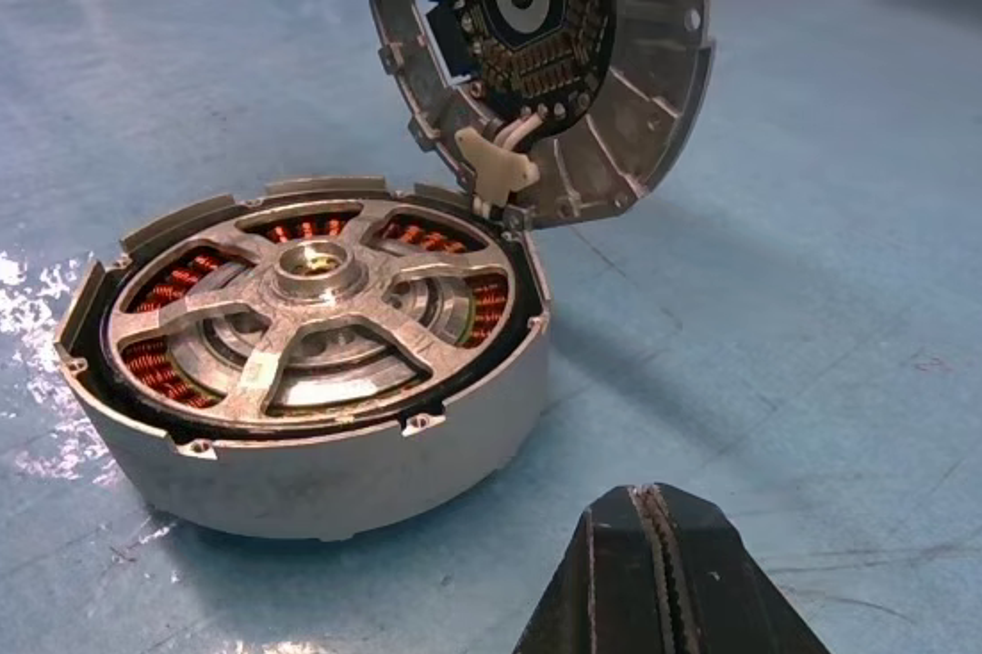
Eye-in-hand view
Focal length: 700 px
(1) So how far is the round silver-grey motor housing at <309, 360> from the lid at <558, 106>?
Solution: 7.4 centimetres
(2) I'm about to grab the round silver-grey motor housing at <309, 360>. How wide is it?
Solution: 8.8 centimetres
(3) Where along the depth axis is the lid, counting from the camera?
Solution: 14.7 centimetres
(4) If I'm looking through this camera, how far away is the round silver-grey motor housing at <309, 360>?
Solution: 13.7 centimetres
